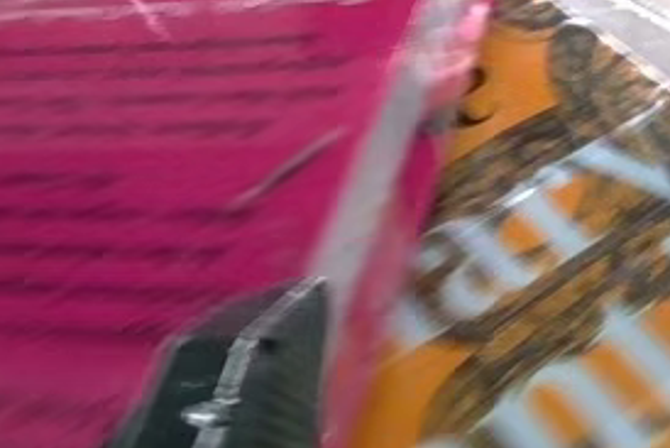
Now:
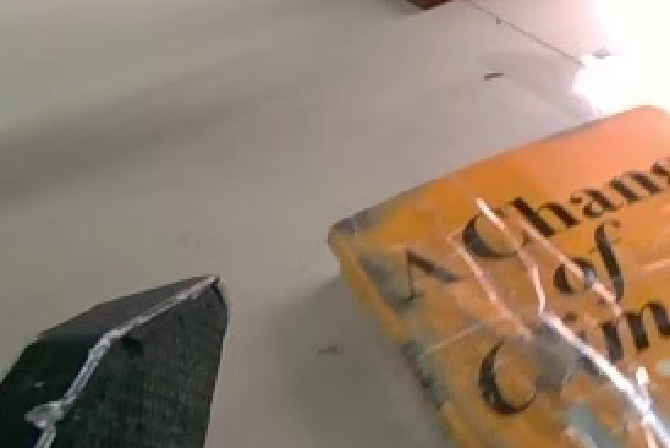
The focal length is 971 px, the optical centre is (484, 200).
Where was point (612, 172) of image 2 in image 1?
out of view
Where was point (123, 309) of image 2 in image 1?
on the gripper
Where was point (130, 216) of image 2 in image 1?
out of view
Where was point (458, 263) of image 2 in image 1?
hidden
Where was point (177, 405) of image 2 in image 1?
on the gripper
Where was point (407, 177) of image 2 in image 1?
out of view
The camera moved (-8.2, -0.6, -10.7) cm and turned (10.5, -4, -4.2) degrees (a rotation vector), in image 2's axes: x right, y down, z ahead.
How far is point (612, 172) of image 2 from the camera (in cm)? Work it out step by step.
Match in image 1: out of view, so can't triangulate
Estimated depth ~ 37.2 cm
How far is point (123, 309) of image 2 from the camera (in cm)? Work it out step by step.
Match in image 1: it moves with the camera, so can't triangulate
Estimated depth ~ 8.5 cm
